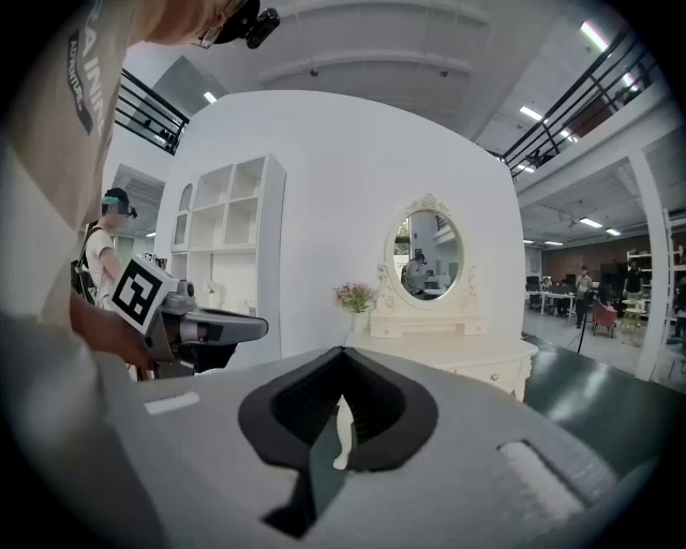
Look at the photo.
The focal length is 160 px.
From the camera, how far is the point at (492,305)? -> The point at (492,305) sits about 0.90 meters away.
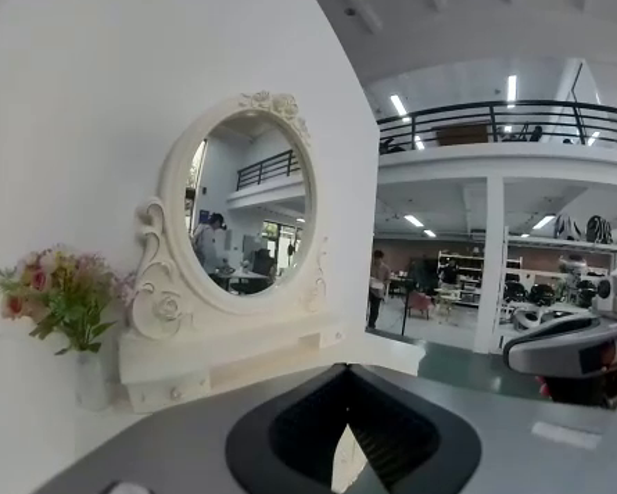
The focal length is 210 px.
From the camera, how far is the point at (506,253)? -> The point at (506,253) sits about 1.96 meters away.
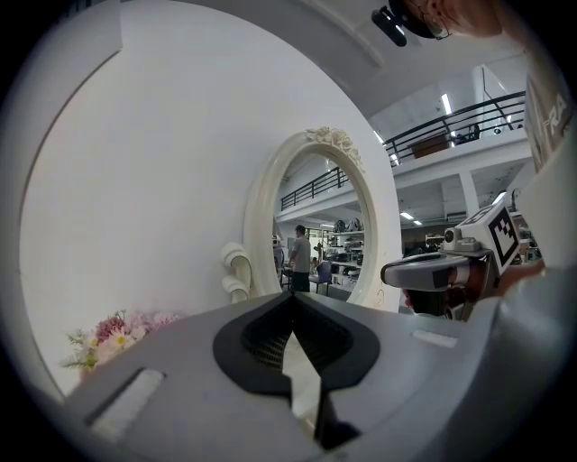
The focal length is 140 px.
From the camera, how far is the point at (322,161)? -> The point at (322,161) sits about 0.41 meters away.
